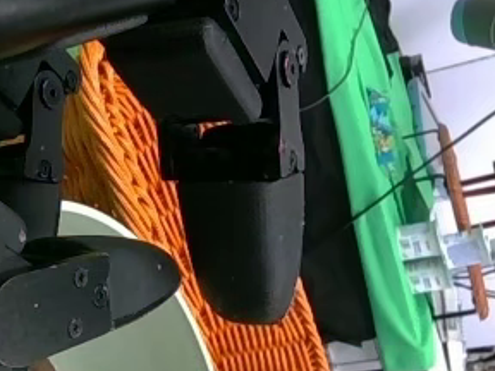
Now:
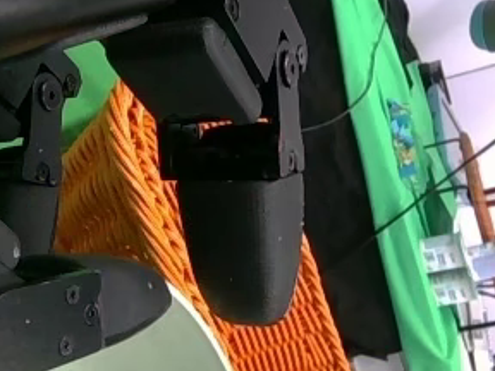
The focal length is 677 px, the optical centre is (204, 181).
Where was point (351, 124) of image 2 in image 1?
[330, 109]
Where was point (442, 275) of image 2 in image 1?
[417, 263]
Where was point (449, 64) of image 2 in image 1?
[429, 58]
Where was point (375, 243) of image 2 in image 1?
[351, 229]
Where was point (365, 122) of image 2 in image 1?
[344, 108]
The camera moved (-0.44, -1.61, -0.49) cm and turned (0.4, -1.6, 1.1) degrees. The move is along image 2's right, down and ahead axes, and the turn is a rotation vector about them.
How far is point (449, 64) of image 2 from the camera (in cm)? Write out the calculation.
Match in image 1: (429, 58)
Lens distortion: small
Without the rotation = (429, 58) rotated by (-0.4, 1.6, -1.1) degrees = (448, 57)
Parallax in y = 57 − 64 = -7 px, too small to triangulate
Depth by eye ≈ 183.9 cm
